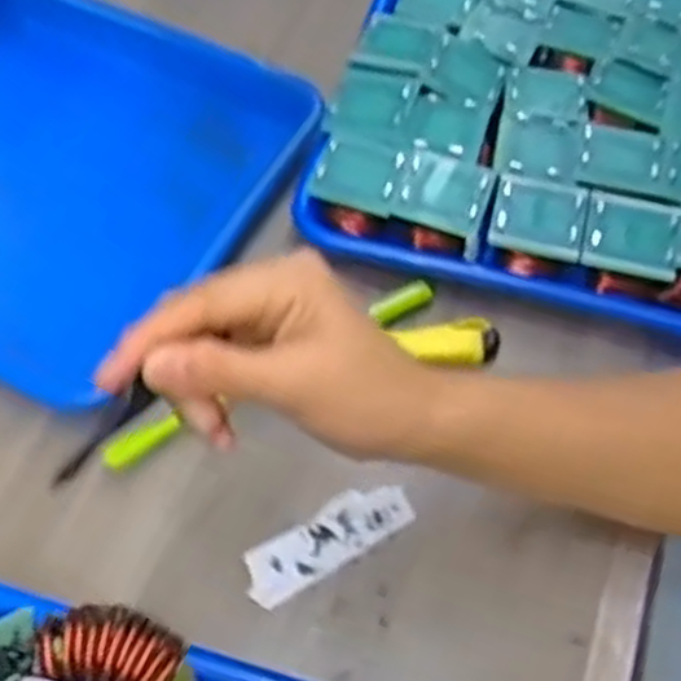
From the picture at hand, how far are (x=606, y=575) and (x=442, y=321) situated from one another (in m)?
0.155

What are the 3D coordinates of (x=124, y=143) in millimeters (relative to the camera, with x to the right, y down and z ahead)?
(-137, -125, 590)

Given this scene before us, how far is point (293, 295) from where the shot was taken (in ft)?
1.030

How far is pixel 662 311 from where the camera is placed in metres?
0.478

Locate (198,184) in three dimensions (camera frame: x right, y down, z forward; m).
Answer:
(-0.090, -0.099, 0.592)

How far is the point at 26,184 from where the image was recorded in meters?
0.589

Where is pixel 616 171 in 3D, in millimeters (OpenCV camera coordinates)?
(149, -91, 504)

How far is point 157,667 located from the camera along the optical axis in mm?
209

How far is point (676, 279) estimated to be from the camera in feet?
1.550

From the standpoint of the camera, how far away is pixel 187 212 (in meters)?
0.595

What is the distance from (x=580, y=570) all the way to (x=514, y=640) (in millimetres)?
48

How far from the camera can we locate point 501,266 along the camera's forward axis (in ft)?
1.628

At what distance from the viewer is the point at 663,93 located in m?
0.538

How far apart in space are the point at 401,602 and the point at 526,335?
16.4 cm

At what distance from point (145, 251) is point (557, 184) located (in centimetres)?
26.1

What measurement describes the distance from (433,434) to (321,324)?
6.3 centimetres

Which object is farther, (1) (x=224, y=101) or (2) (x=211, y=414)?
(1) (x=224, y=101)

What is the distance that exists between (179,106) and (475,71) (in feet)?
0.611

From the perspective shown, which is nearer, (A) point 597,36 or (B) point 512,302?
(B) point 512,302

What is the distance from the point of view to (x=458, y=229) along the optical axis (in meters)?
0.485

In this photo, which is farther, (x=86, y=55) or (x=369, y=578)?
(x=86, y=55)

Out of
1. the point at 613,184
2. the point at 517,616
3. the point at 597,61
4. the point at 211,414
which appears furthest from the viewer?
the point at 597,61

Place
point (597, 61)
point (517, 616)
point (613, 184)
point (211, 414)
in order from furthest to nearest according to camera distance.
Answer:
point (597, 61) → point (613, 184) → point (517, 616) → point (211, 414)
